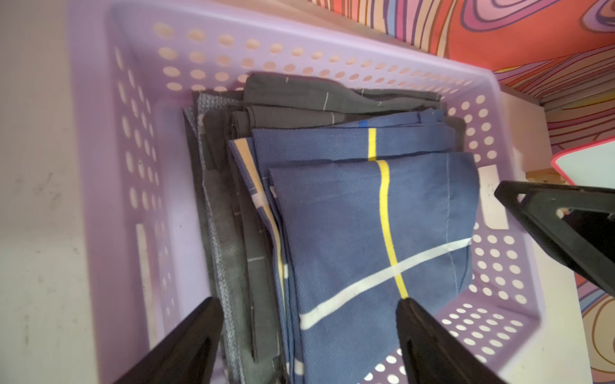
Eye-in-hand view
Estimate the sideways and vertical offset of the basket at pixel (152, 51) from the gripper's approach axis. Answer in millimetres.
83 millimetres to the left, 98 millimetres up
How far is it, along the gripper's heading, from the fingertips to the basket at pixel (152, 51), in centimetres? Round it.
7 centimetres
